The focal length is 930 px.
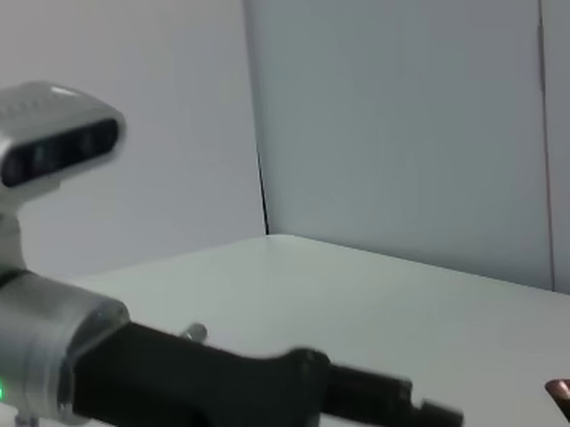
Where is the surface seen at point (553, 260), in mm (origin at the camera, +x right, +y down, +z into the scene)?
(208, 36, 721)

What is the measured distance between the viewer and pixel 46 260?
35.31 inches

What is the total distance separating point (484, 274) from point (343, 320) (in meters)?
0.155

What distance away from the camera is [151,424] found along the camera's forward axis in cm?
34.3

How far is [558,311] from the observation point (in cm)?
67.1

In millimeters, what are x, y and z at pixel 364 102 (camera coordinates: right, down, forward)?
(74, -103, 863)

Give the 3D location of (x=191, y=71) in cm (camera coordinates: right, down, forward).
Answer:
(-9.6, -14.5, 95.9)

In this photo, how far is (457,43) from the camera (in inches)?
29.68

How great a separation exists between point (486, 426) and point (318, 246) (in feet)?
1.553

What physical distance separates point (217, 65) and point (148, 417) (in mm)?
674

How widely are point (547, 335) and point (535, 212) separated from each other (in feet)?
0.435

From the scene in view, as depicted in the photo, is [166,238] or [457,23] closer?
[457,23]

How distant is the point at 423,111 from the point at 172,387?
1.680ft

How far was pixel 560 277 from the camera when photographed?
0.719 meters

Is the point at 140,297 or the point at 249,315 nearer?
the point at 249,315

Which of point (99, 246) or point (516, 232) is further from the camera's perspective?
point (99, 246)

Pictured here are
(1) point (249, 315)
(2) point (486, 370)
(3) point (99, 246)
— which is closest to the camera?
(2) point (486, 370)

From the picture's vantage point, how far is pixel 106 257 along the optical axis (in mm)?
931

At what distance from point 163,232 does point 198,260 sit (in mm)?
50

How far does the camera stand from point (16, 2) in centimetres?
85.4

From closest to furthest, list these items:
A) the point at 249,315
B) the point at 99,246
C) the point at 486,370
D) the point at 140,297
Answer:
the point at 486,370 < the point at 249,315 < the point at 140,297 < the point at 99,246

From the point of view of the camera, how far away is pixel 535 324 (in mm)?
646

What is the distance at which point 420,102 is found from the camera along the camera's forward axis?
804 mm
